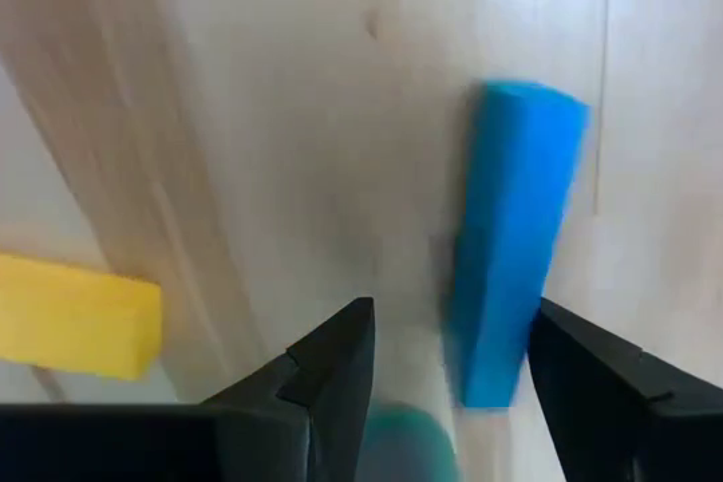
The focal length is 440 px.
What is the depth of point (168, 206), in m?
0.113
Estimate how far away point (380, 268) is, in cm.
12.0
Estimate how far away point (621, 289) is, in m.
0.122
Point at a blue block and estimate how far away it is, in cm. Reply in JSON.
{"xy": [530, 119], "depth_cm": 8.4}
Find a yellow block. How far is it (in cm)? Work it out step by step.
Position in the image: (63, 319)
Edges: (53, 367), (72, 268)
Span in the image = √((72 - 53)² + (367 - 268)²) = 101 px
Actual span ≈ 2.8 cm
Distance from the camera = focal length × actual span / span in the image = 440 × 2.8 / 101 = 12.2 cm
